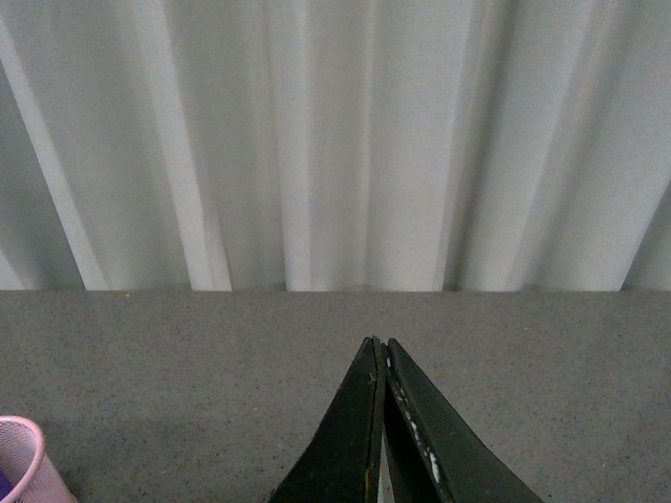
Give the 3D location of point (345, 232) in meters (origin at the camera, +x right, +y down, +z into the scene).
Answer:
(0.014, -0.036, 0.610)

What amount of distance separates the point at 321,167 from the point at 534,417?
374 mm

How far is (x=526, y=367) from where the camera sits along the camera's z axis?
0.500 metres

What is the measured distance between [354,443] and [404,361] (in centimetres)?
2.6

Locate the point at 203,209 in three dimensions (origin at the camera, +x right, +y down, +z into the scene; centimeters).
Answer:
(-17.3, -6.2, 54.8)

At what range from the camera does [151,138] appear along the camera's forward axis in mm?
546

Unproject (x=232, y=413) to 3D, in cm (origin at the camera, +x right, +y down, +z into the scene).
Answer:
(-10.9, 16.5, 43.7)

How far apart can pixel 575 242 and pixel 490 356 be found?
0.788 feet

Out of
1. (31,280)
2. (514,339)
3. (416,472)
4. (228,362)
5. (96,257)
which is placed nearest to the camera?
(416,472)

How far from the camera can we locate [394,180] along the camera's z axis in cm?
56.1

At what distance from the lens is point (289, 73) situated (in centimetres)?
46.7

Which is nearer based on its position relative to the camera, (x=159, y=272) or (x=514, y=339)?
(x=514, y=339)

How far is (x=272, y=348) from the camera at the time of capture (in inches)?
20.60

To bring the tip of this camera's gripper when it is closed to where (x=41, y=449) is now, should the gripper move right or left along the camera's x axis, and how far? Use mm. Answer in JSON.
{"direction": "left", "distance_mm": 216}

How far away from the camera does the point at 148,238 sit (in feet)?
2.042

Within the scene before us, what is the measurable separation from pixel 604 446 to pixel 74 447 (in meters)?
0.518

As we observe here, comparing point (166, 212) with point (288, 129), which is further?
point (166, 212)

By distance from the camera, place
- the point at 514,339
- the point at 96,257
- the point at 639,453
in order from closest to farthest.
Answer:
the point at 639,453, the point at 514,339, the point at 96,257

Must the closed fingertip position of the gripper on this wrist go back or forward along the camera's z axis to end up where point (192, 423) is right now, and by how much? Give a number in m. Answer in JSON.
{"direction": "forward", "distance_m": 0.325}

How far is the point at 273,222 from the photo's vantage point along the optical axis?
62.9cm

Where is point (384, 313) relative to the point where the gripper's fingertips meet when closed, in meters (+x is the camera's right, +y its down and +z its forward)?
(0.060, 0.058, 0.487)

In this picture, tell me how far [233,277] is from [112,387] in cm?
23.2

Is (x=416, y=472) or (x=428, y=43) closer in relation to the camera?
(x=416, y=472)

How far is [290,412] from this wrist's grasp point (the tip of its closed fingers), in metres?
0.371

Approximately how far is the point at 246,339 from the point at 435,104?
369mm

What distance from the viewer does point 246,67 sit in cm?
50.8

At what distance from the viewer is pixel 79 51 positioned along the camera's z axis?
0.459 metres
